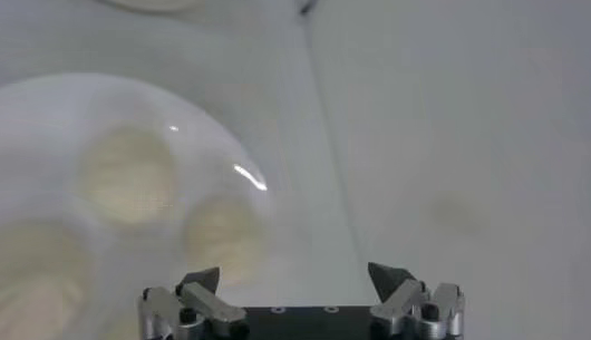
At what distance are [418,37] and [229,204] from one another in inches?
12.44

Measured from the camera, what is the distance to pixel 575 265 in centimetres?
35.4

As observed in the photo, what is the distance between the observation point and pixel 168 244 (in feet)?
1.049

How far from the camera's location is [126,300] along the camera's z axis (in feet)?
0.920

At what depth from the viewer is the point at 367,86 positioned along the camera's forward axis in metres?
0.522

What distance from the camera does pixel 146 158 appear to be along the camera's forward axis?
0.327m

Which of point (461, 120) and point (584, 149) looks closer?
point (584, 149)

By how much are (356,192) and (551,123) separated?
239 millimetres

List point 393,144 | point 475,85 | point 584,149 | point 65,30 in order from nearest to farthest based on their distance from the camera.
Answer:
point 65,30 < point 584,149 < point 475,85 < point 393,144

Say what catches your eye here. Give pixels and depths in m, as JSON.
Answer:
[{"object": "baozi", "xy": [127, 175], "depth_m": 0.311}]

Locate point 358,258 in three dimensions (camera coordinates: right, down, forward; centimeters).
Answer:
(8.7, 12.3, 51.2)

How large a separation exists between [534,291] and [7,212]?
0.471 m

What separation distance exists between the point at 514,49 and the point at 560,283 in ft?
0.793

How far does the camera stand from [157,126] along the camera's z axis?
1.108 ft

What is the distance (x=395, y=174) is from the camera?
48.8 cm

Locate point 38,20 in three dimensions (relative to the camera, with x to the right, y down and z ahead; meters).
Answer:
(-0.217, -0.126, 0.304)

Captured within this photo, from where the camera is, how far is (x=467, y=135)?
16.85 inches

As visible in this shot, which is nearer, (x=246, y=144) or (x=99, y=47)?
(x=99, y=47)
